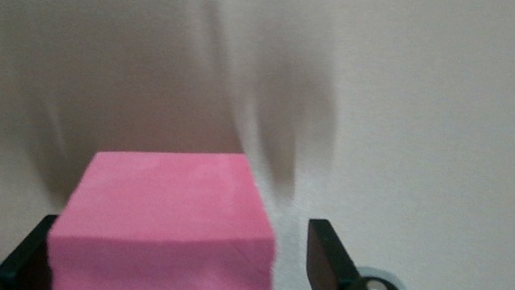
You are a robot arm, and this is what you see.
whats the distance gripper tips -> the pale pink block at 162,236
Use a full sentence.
The gap between the jaw tips and the pale pink block at 162,236 is about 0.061 m.

